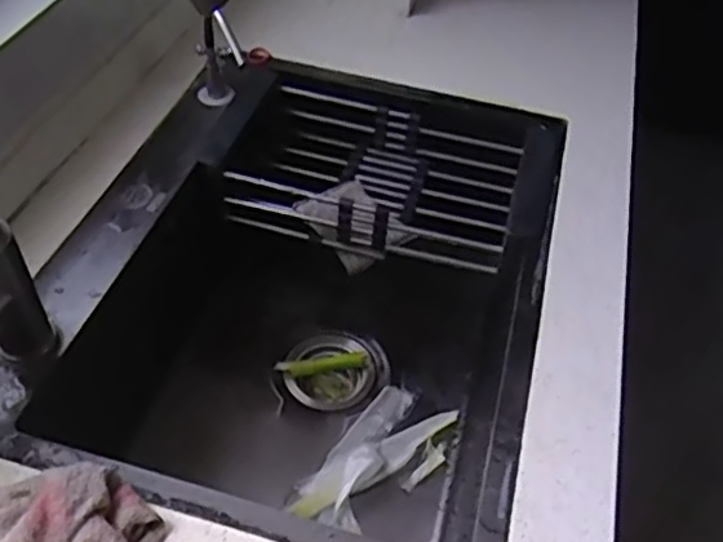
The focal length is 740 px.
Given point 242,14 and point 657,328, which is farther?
point 657,328

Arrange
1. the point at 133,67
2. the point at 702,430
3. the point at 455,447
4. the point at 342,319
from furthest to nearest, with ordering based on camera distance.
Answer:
the point at 702,430, the point at 342,319, the point at 133,67, the point at 455,447

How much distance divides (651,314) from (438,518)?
3.945ft

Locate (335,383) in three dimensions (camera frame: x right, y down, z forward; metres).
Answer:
(-0.034, 0.146, 0.965)

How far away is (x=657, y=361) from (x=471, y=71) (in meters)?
1.036

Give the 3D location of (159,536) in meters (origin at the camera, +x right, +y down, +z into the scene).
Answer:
(-0.143, 0.188, 0.527)

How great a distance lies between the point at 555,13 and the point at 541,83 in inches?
3.76

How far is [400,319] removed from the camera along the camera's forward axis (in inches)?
45.81

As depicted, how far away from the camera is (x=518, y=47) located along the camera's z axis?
3.498ft

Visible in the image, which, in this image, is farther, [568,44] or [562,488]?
[568,44]

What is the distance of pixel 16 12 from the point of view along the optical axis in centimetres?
74.1

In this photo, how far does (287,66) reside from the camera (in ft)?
3.265

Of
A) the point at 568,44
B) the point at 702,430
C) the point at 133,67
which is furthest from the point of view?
the point at 702,430

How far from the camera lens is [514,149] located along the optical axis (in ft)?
3.105

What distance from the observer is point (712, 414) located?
68.86 inches

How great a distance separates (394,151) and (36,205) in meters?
0.446

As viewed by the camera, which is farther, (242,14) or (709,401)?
(709,401)

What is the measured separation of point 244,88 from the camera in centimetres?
96.2

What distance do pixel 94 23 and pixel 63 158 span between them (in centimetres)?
17.9

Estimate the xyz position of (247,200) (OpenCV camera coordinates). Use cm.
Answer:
(-13.3, -8.2, 87.0)

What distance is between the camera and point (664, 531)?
5.517 ft

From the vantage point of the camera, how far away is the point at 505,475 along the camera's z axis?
587 millimetres

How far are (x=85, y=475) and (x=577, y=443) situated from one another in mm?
381
